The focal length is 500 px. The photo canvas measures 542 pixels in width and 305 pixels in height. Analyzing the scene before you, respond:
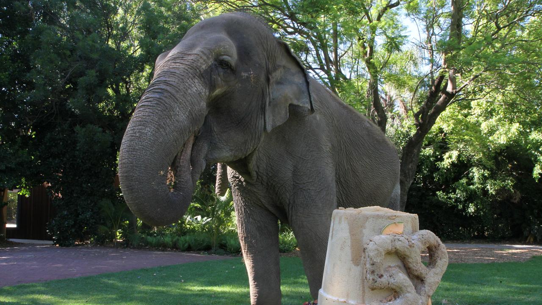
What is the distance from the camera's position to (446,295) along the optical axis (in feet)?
27.8

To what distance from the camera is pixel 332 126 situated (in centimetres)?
405

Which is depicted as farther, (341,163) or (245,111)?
(341,163)

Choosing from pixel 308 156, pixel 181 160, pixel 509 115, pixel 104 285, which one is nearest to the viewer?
pixel 181 160

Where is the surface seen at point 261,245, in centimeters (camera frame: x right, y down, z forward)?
(-8, 76, 402)

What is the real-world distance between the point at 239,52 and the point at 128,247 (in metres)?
15.0

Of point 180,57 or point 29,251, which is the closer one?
point 180,57

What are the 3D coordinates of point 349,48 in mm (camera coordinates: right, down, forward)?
(2486, -3295, 15766)

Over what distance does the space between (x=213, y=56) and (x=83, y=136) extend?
13.7m

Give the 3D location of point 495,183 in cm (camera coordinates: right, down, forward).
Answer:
(927, 127, 2044)

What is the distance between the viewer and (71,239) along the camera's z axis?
17312 mm

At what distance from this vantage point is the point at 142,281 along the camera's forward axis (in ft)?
32.3

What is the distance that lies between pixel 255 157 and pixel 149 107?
1.13 meters

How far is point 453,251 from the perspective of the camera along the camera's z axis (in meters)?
17.1

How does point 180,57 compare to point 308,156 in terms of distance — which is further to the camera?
point 308,156

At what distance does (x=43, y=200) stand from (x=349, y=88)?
16.0 m

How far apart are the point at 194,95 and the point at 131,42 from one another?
16234 millimetres

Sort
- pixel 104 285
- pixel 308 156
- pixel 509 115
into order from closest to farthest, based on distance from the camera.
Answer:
pixel 308 156
pixel 104 285
pixel 509 115

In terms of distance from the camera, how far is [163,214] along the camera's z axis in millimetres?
2631

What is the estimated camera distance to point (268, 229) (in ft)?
13.2

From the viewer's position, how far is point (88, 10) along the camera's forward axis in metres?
16.8

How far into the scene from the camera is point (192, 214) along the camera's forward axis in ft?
57.3

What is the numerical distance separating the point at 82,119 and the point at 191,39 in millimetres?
14454
